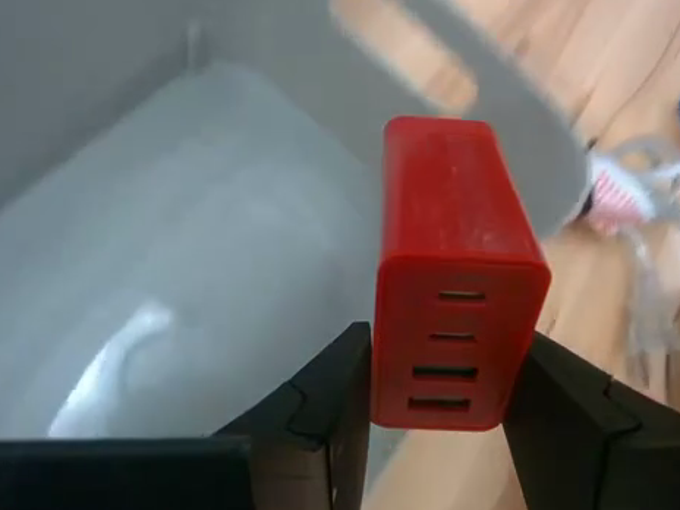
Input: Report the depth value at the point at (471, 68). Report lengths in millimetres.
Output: 149 millimetres from the camera.
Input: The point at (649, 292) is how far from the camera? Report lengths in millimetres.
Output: 217 millimetres, roughly.
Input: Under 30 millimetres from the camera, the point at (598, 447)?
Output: Nope.
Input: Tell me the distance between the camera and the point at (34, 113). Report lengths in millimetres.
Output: The depth is 143 millimetres.
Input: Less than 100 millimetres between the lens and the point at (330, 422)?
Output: Yep.
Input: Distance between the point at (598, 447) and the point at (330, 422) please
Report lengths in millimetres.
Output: roughly 35 millimetres
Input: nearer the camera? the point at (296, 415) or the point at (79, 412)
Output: Should be the point at (296, 415).
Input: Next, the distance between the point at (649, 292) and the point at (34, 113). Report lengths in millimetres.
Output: approx 256 millimetres
